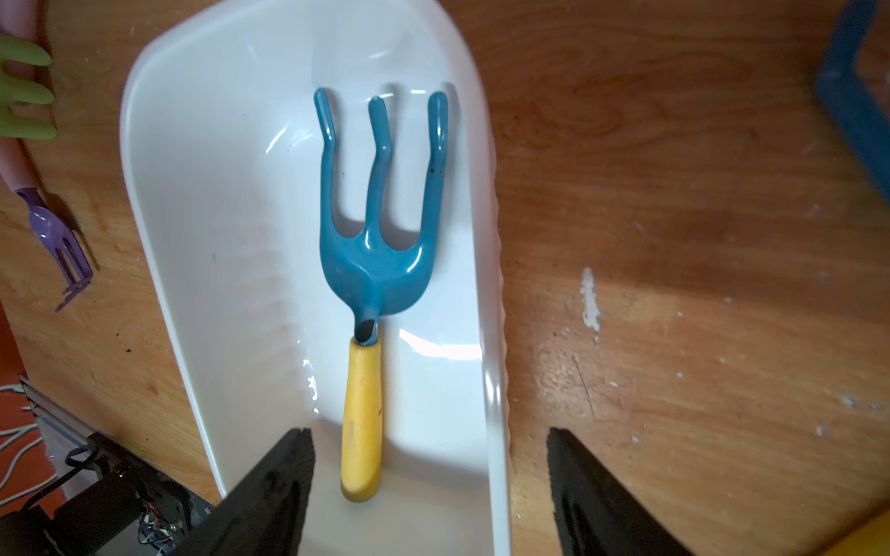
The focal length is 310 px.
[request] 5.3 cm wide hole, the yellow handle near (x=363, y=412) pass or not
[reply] Yes.
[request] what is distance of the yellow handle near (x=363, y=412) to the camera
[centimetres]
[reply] 17.6 cm.
